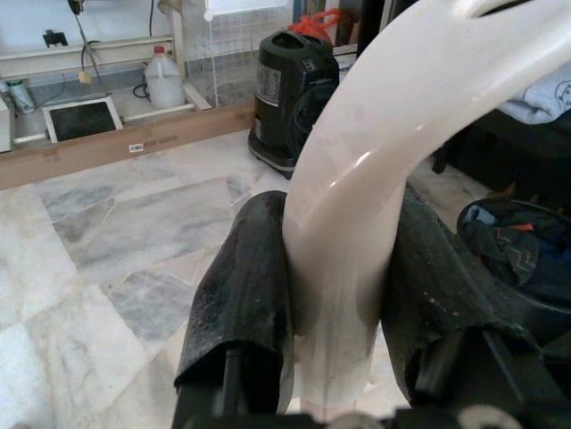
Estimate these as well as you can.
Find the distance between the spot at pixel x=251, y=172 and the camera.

1.314 metres

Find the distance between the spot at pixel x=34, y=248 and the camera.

1.019 metres

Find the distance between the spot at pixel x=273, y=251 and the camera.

0.067 metres

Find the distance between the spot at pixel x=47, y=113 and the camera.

1.371 metres

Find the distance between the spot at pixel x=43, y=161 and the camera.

1.220 metres

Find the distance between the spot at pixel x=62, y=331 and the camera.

0.842 metres

